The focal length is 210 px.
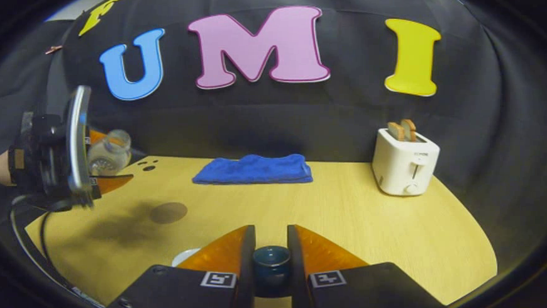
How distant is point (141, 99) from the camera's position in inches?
22.14

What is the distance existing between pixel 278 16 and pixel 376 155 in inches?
20.38

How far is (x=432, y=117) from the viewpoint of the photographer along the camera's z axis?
471 millimetres

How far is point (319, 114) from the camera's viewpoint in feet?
1.78

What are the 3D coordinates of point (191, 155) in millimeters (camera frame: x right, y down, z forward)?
(-296, 5, 682)

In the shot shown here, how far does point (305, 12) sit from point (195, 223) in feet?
2.08

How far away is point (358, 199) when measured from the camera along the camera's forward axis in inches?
17.14

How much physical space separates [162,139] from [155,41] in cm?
39.6

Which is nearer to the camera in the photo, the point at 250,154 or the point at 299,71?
the point at 299,71

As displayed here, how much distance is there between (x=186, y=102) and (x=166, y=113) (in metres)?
0.09

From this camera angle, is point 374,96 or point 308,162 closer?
point 374,96

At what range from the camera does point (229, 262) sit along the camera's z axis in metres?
0.09

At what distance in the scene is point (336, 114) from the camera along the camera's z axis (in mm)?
535

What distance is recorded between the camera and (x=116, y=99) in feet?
1.84

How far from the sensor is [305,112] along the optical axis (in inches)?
21.44

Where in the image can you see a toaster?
(405, 162)

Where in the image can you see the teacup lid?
(271, 257)

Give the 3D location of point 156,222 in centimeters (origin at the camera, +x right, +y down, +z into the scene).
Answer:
(-26.3, 17.6, 37.5)

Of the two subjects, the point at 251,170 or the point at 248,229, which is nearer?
the point at 248,229
